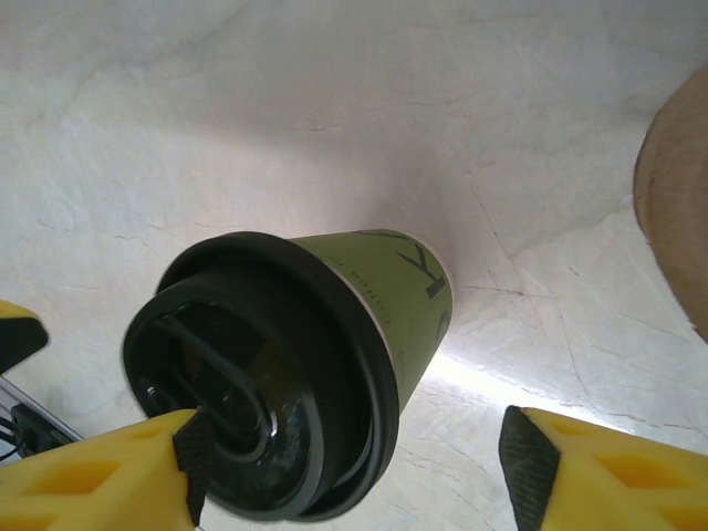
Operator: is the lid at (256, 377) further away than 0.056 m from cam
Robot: Yes
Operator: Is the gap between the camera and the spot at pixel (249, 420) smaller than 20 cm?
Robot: Yes
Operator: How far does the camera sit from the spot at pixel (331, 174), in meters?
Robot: 0.224
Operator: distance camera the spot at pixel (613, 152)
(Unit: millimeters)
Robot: 162
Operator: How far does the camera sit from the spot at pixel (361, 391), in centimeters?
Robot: 11.0
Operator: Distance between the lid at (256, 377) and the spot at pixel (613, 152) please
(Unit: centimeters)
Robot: 15.2
